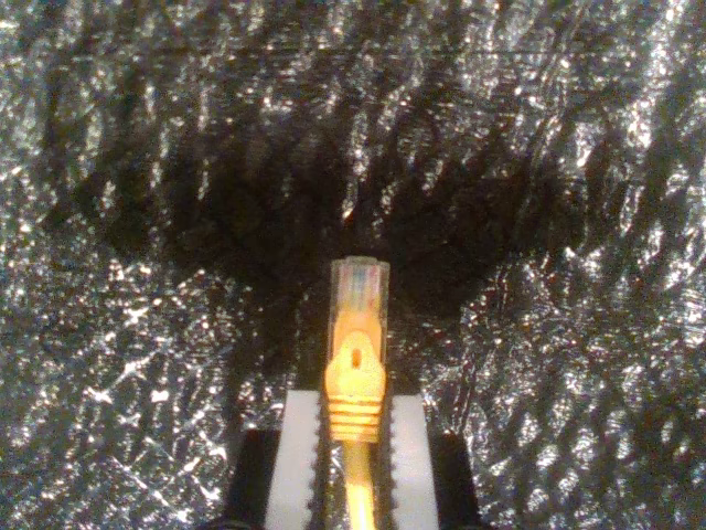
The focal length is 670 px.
- the spot at (22,236) z distance from camera (millimetres): 128
- the crinkled black mat near (132,221) z distance from camera (millimetres): 129
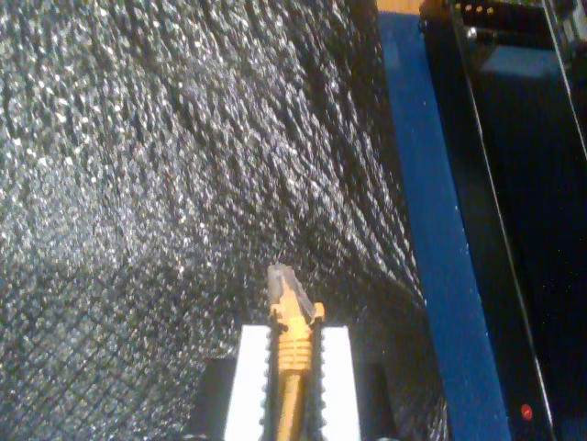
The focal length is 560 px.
- the spot at (177,393) z distance from camera (millimetres): 320
- the spot at (448,373) z distance from camera (millimetres): 436
